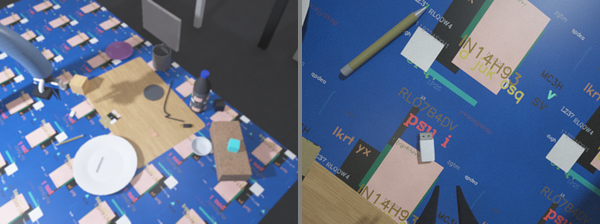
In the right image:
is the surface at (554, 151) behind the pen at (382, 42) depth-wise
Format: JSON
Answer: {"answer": true}
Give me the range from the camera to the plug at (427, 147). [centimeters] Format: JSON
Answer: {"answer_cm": 20.0}
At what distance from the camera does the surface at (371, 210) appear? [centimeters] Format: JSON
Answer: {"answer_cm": 21.2}
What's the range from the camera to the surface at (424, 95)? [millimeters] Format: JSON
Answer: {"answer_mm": 202}
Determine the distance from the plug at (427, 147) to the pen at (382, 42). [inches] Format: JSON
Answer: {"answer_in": 5.0}
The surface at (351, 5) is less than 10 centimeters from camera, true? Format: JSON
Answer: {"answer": false}
